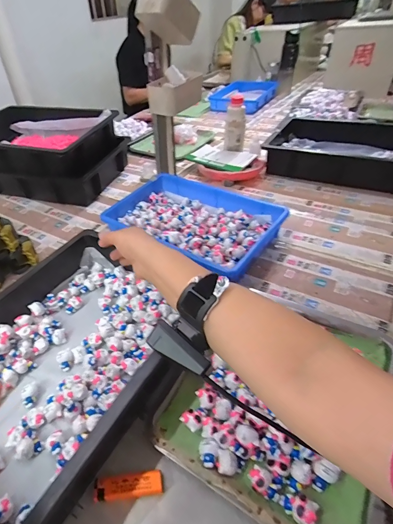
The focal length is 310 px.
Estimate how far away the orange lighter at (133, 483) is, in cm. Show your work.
Edges: (94, 491), (163, 481)
True span ~ 8.2 cm
Span in pixels = sqrt((163 - 94)**2 + (491 - 481)**2) = 70 px
Distance from the camera = focal length * true span / span in pixels = 310 * 8.2 / 70 = 36.3 cm
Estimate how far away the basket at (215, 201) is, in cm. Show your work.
Edges: (100, 217), (288, 210)
True span ~ 43.8 cm
Span in pixels = sqrt((288 - 100)**2 + (217 - 210)**2) = 188 px
Distance from the camera = focal length * true span / span in pixels = 310 * 43.8 / 188 = 72.2 cm
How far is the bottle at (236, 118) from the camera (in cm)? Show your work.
Edges: (237, 93), (233, 151)
True span ~ 19.2 cm
Span in pixels = sqrt((237 - 233)**2 + (151 - 93)**2) = 58 px
Distance from the camera = focal length * true span / span in pixels = 310 * 19.2 / 58 = 102.6 cm
